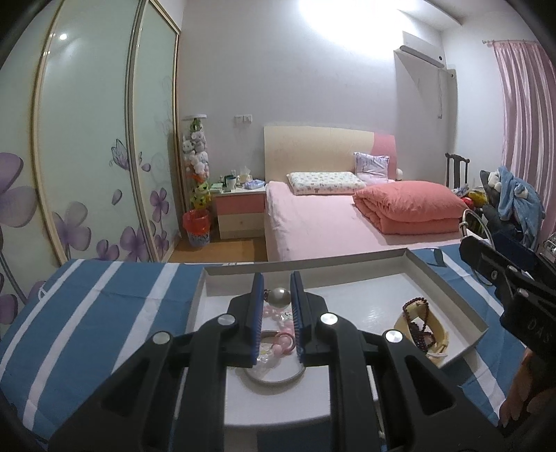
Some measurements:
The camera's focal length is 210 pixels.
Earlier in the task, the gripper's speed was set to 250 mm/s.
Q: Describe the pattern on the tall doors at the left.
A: The doors have large purple flowers and butterflies on a pale green background.
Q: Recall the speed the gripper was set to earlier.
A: 250 mm/s
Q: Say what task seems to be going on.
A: Possibly handling small items in a tray
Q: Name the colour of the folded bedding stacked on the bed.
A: Coral pink
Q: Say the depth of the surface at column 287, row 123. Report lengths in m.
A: about 1.94 m
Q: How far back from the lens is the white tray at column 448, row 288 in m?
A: about 0.21 m
